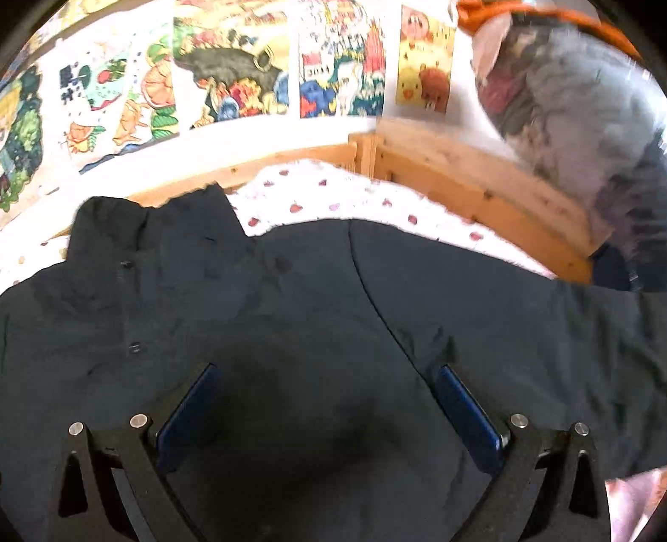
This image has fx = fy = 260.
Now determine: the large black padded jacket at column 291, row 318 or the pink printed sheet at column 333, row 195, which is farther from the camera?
the pink printed sheet
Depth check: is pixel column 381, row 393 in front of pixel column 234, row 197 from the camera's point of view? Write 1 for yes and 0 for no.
1
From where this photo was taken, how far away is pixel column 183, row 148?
45.6 cm
